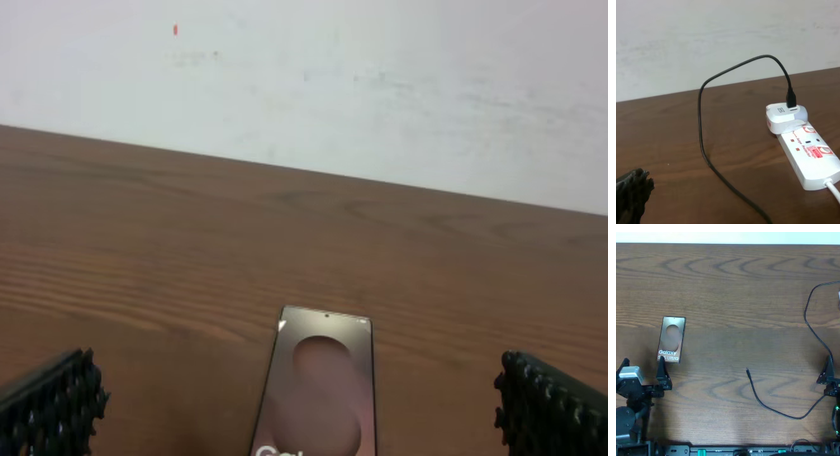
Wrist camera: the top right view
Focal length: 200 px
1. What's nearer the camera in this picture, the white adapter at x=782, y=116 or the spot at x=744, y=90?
white adapter at x=782, y=116
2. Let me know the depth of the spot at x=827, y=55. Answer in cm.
59.3
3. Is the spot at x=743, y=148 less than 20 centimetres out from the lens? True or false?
False.
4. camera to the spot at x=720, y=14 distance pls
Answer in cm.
51.5
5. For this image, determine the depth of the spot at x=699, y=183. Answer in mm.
308
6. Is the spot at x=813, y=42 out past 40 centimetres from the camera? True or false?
True.
